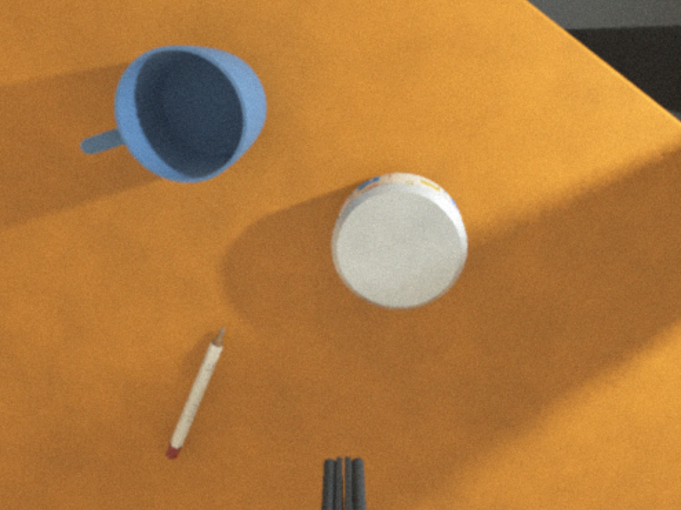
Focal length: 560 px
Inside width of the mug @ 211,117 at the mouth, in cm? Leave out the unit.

7.0

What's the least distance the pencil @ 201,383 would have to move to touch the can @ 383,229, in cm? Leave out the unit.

10.4

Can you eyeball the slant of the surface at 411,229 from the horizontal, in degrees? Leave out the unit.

0

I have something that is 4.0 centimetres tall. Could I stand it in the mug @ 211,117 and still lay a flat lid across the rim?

Yes

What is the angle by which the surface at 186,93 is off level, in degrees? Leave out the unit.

0

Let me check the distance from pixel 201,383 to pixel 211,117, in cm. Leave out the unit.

20.0

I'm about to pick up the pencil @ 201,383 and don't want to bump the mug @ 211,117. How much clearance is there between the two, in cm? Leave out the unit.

12.5

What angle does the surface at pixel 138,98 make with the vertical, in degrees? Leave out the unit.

2

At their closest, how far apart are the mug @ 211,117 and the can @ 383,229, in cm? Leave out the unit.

6.8

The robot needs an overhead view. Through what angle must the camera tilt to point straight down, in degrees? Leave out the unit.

22

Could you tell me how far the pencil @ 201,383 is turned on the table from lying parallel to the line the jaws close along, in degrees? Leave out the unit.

65

